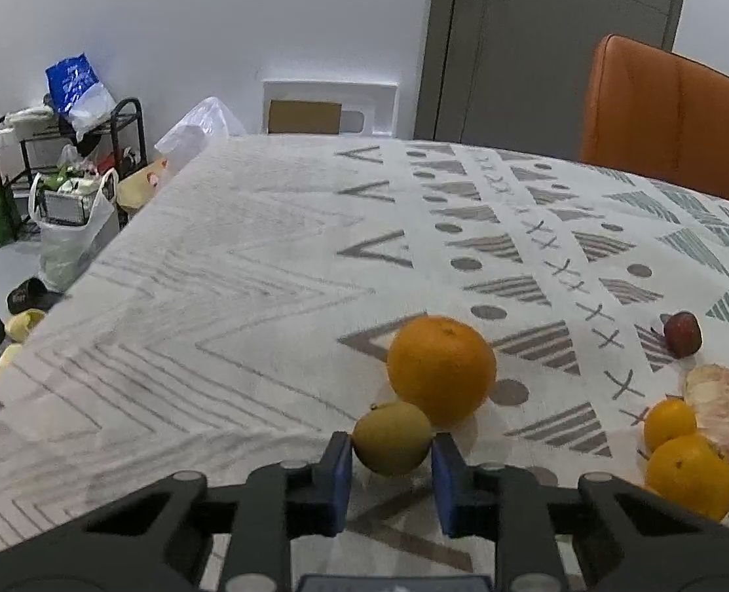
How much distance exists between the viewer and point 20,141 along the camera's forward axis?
1.42 m

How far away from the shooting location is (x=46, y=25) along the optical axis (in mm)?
1346

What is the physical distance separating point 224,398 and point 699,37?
5.892 ft

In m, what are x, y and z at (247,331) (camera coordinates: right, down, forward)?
(-0.054, 0.016, 0.219)

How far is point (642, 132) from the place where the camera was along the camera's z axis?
64.8 cm

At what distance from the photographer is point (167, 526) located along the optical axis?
0.07 m

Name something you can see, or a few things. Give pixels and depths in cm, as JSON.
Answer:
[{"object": "small yellow-green fruit", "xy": [393, 437], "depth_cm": 14.3}, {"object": "big orange", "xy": [441, 369], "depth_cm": 17.4}]

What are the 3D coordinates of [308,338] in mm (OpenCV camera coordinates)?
(-25, 19, 218)

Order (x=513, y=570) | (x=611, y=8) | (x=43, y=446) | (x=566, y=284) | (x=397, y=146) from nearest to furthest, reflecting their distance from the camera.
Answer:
(x=513, y=570)
(x=43, y=446)
(x=566, y=284)
(x=397, y=146)
(x=611, y=8)

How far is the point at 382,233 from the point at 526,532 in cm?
24.5

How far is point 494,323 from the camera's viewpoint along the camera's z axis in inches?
9.10

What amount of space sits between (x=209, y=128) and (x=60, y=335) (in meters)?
1.38

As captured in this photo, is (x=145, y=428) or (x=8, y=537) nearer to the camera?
(x=8, y=537)

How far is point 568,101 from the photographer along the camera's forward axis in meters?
1.52

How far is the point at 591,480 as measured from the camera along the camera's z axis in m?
0.09

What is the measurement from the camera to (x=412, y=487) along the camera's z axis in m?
0.16

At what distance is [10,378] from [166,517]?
0.565 feet

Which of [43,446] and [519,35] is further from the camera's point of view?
[519,35]
